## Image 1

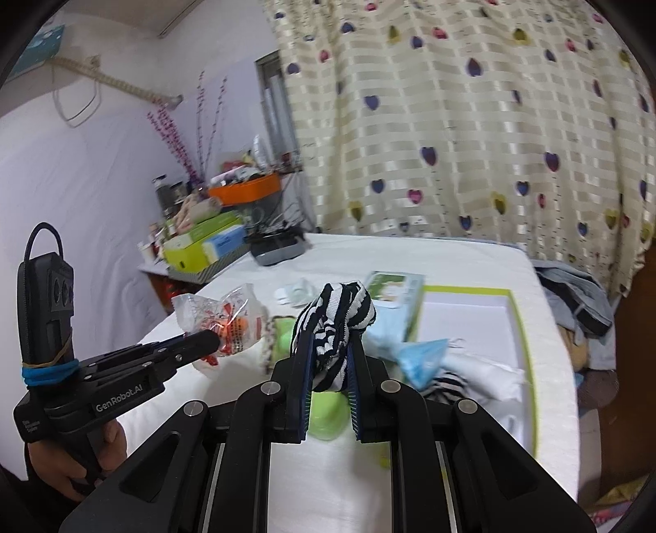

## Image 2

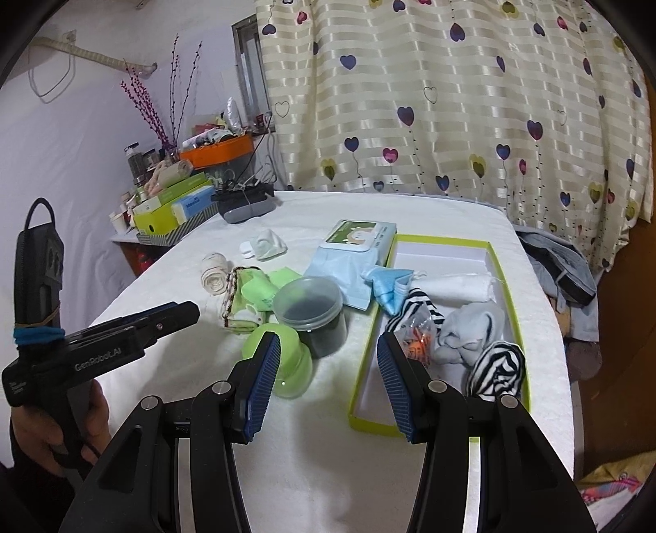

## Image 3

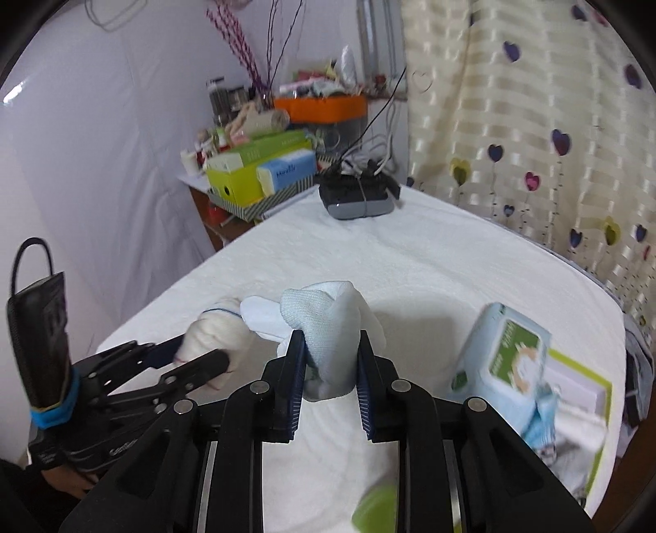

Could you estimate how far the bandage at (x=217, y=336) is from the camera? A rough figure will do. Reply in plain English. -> Estimated at 17 centimetres.
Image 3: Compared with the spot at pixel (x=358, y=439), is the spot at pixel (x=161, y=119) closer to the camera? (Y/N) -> N
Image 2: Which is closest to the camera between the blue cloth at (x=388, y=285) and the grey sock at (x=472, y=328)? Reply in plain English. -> The grey sock.
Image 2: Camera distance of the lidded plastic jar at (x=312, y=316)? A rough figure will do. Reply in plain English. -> Approximately 22 centimetres.
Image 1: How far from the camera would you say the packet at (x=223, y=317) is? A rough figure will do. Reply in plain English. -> The packet at (x=223, y=317) sits about 19 centimetres away.
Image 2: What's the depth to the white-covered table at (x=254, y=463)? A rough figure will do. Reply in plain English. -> Roughly 16 centimetres from the viewpoint.
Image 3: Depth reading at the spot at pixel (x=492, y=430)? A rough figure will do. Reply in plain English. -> It's roughly 5 centimetres from the lens.
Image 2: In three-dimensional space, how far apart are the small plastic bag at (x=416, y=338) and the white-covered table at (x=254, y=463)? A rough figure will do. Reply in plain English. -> Best guess: 18 centimetres.
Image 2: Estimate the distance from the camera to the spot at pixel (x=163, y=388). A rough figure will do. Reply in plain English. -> 23 centimetres.
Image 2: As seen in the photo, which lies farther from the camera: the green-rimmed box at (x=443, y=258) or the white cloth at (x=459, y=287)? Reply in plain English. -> The green-rimmed box, I'd say.
